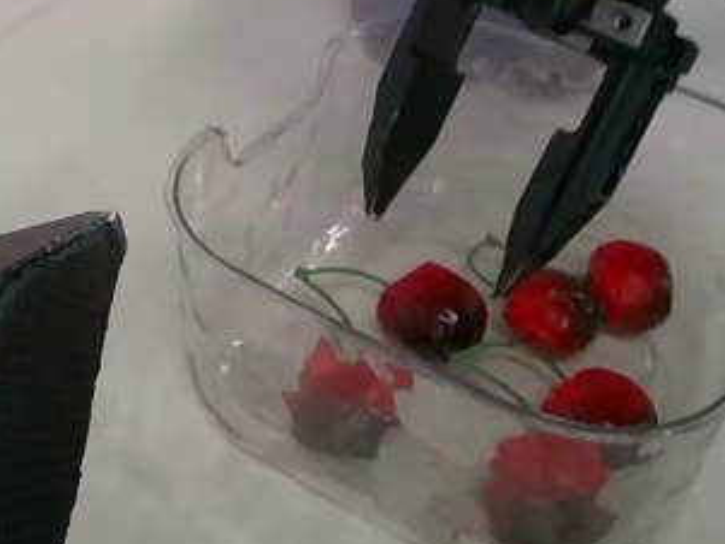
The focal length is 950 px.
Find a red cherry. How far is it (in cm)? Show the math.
Location: (629, 275)
Edge pixels: (621, 242), (644, 333)
Span in pixels = sqrt((644 - 621)^2 + (333 - 242)^2) = 94 px
Real span ≈ 3.0 cm
Distance = focal length * real span / span in pixels = 950 * 3.0 / 94 = 30.3 cm
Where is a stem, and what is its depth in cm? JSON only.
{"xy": [302, 275], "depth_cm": 31.2}
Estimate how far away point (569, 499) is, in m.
0.224
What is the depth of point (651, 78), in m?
0.237
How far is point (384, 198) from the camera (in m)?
0.308
